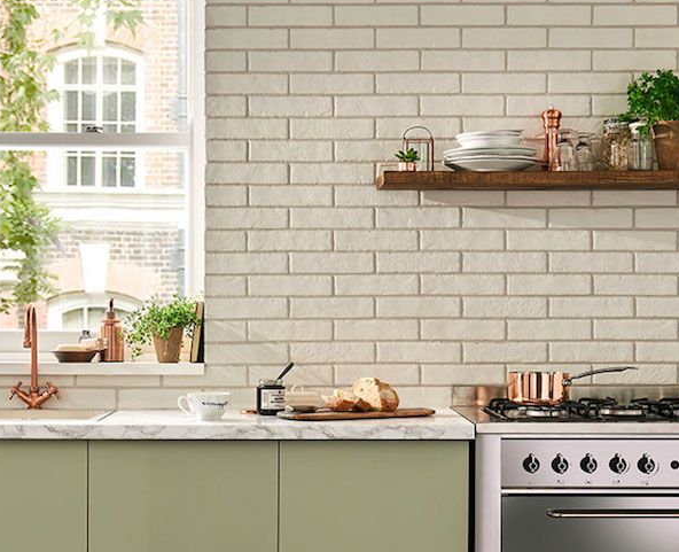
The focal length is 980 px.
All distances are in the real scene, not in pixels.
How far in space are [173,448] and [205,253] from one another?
0.77 metres

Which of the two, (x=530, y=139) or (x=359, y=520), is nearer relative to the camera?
(x=359, y=520)

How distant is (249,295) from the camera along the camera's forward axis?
3.20 metres

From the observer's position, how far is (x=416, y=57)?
3.21 m

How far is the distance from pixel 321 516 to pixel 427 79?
1447 millimetres

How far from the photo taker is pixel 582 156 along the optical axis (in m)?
3.10

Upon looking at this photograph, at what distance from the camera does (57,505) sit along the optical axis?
264 centimetres

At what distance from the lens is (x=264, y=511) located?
2.65 meters

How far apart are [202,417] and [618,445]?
114 centimetres

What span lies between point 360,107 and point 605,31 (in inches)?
33.2

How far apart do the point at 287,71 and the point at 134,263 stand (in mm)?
856

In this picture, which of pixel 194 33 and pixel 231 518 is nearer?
pixel 231 518

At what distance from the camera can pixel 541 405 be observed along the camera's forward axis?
2.82 m

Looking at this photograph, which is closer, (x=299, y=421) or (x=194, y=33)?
(x=299, y=421)

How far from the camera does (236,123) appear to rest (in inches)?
126

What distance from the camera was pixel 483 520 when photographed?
2.64m

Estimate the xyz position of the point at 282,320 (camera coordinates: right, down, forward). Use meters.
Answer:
(-0.19, 0.15, 3.20)

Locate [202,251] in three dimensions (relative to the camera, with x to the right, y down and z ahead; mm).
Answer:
(-470, -83, 3357)

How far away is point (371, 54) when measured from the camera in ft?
10.5

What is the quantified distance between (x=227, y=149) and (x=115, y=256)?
583 mm

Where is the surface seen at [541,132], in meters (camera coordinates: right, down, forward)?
(0.67, -0.47, 3.22)
